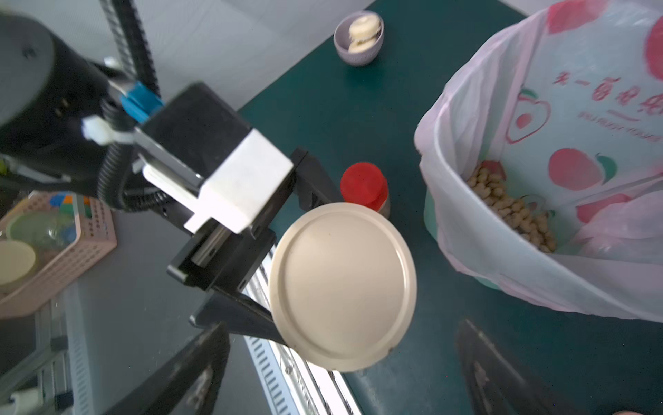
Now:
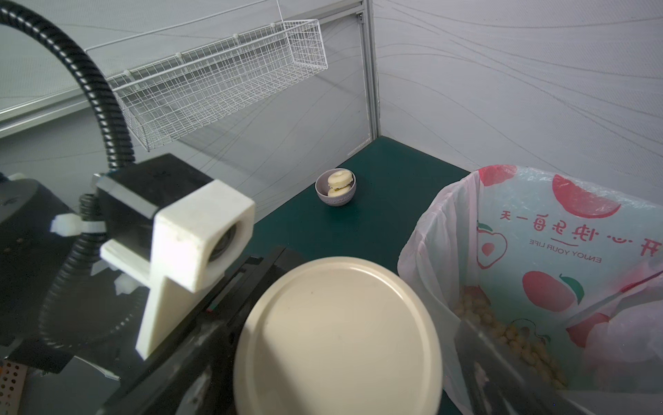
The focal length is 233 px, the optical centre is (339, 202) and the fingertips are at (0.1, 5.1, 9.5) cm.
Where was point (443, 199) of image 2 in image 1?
[487, 50]
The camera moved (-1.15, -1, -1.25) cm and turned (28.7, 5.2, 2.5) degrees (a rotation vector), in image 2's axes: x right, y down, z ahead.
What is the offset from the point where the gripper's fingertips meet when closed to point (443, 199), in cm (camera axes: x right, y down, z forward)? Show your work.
Match in image 1: (487, 50)
Lens distortion: small, but non-square pixels can throw off triangulation
Estimated depth ≈ 27.5 cm
Right of the camera = (x - centre x) * depth / focal length = (443 - 339) * 27.5 / 233 = 12.3 cm
Down from the camera = (y - centre y) * depth / focal length = (199 - 202) * 27.5 / 233 = -0.4 cm
From the fingertips = (right, down, depth) - fingertips = (12.3, -0.4, 27.5) - (0.1, 5.1, 9.5) = (12.2, -5.5, 18.0) cm
Would closing now pinch that exact spot? no
